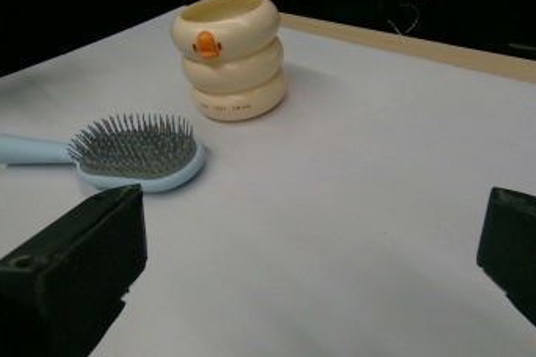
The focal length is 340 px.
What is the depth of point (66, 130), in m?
0.383
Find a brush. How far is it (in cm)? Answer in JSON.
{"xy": [135, 149], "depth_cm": 28.9}
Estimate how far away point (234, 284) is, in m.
0.216
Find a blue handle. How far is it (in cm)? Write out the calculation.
Position in the image: (14, 149)
Endpoints: (30, 138), (30, 163)
Size in pixels = 163 - 138 = 25 px
Physical size ~ 2.4 cm
Depth = focal length * physical size / size in pixels = 340 * 2.4 / 25 = 32.6 cm
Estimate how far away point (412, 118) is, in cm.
31.9
